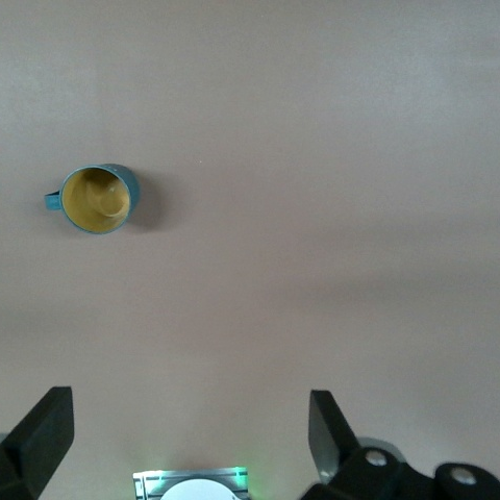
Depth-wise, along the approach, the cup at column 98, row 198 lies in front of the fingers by 41.2 cm.
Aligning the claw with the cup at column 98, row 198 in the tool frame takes 15.7 cm left and 8.7 cm up.
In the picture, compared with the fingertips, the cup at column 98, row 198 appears higher.
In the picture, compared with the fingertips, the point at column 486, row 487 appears lower.
